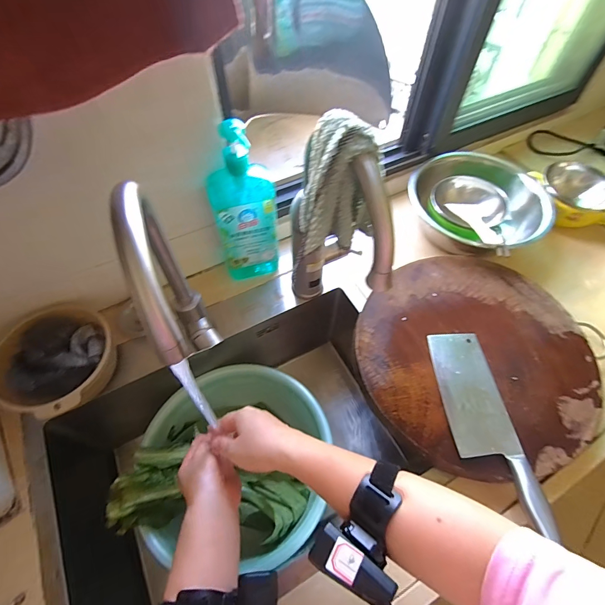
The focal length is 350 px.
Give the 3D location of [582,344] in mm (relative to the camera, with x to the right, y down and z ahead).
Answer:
(445, 67, 553)

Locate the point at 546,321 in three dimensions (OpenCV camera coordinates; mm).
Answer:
(405, 32, 576)

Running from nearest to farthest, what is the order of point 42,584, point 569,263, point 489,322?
point 42,584
point 489,322
point 569,263

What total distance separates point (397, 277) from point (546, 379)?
27.3 cm

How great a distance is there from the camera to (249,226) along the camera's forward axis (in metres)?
0.554

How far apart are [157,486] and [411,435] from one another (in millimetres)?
374

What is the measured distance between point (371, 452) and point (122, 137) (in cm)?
94.2

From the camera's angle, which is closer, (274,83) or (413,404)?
(413,404)

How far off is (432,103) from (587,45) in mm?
427

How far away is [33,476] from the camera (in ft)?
1.578

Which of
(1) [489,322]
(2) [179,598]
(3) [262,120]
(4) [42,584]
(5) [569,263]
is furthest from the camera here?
(3) [262,120]

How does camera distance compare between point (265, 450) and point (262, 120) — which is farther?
point (262, 120)

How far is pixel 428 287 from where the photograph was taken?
61.2 centimetres

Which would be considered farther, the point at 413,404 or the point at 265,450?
the point at 413,404

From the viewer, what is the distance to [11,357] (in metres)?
0.511

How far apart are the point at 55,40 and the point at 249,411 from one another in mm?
354

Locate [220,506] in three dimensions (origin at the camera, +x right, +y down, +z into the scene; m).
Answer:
(-0.086, 0.215, 0.368)

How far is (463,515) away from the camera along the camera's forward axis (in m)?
0.271

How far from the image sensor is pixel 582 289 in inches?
27.31

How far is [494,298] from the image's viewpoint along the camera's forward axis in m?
0.599

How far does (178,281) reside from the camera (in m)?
0.478

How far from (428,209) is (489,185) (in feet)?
0.459

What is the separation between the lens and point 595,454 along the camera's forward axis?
1.637 ft
